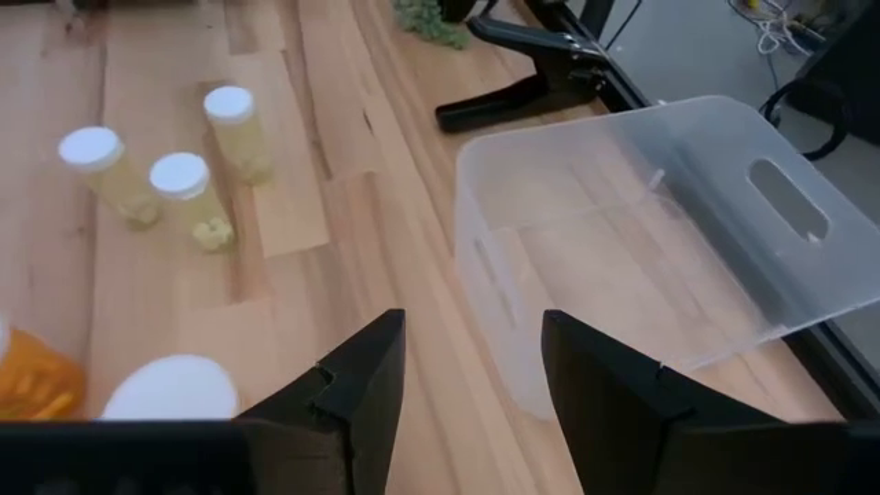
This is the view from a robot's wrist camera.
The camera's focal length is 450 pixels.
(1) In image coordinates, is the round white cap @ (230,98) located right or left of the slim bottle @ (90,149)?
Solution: right
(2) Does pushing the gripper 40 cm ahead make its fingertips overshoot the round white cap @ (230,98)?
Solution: yes
